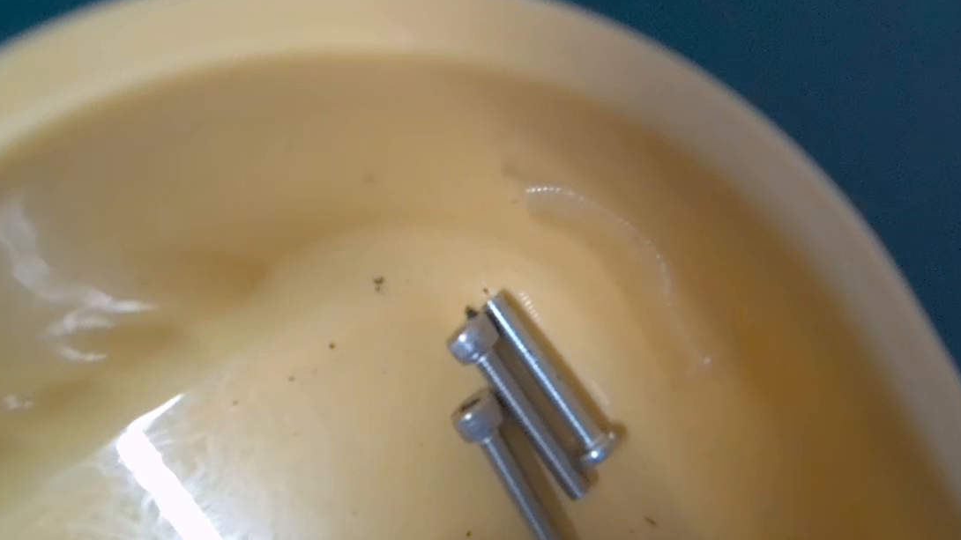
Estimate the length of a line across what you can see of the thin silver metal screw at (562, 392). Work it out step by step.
Real span ≈ 3.4 cm
Endpoints: (500, 292), (604, 459)
Span in the image = sqrt((604 - 500)^2 + (459 - 292)^2) = 197 px
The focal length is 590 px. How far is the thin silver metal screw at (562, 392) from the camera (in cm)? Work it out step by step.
Depth = focal length * real span / span in the image = 590 * 3.4 / 197 = 10.2 cm
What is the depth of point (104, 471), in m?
0.104
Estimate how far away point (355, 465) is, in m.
0.107
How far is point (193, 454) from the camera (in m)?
0.105
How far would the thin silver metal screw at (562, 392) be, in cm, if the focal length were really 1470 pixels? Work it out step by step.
Depth = focal length * real span / span in the image = 1470 * 3.4 / 197 = 25.4 cm
